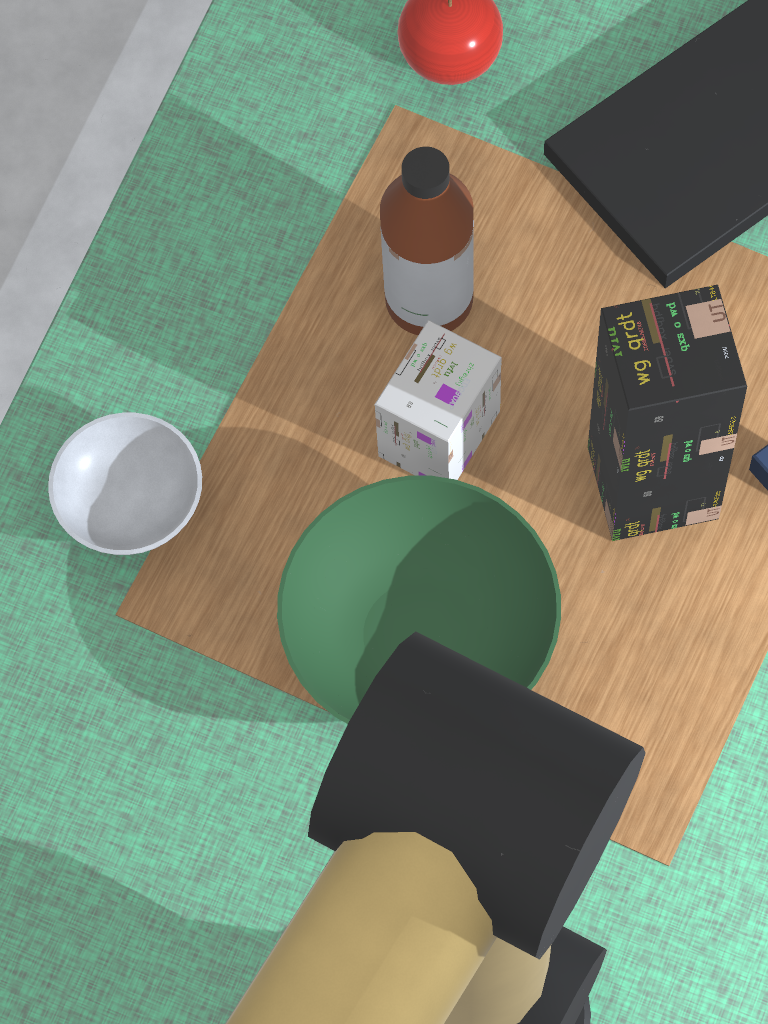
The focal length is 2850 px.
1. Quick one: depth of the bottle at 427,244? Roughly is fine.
1.8 m.
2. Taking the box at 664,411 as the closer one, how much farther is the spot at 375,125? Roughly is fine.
0.3 m.
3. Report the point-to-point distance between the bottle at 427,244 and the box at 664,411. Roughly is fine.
0.2 m.
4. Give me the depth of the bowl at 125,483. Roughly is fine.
1.9 m.
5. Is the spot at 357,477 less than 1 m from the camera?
No.
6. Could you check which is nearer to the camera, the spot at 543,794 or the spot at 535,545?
The spot at 543,794.
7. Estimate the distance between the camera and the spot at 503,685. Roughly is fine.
1.3 m.
